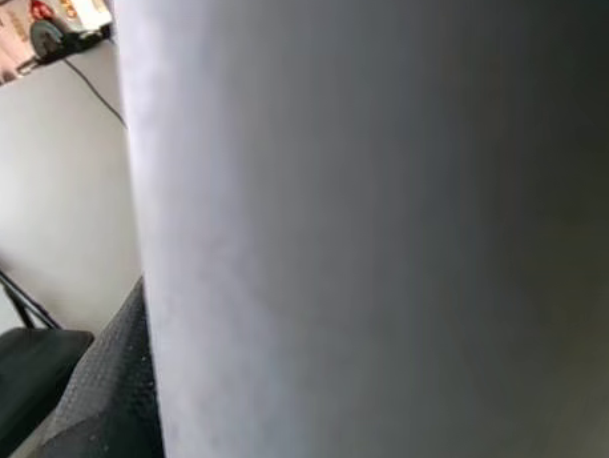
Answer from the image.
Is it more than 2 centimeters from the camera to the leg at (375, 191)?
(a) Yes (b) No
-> (a) Yes
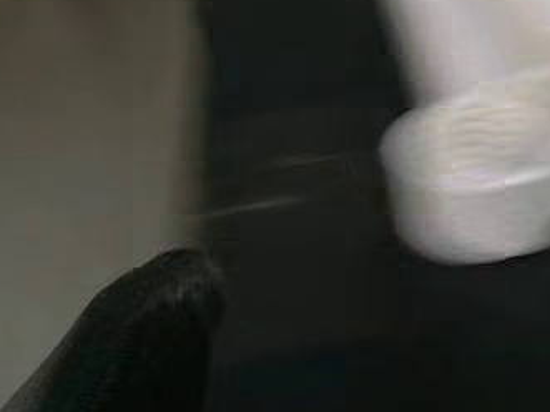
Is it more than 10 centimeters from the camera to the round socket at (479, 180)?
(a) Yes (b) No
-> (a) Yes
